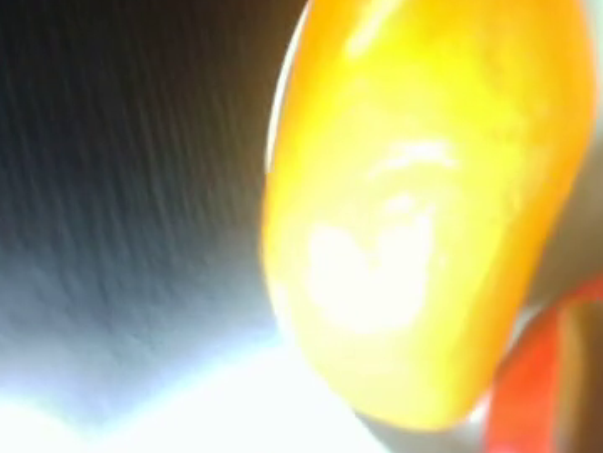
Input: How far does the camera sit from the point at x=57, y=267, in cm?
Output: 22.4 centimetres
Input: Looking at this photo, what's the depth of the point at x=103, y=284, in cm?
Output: 22.4 centimetres
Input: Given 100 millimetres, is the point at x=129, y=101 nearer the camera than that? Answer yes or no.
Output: no
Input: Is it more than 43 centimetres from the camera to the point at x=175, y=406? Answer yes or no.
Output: no
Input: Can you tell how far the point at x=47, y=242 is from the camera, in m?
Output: 0.223 metres
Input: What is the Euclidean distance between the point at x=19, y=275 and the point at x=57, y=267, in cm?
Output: 0.8 centimetres
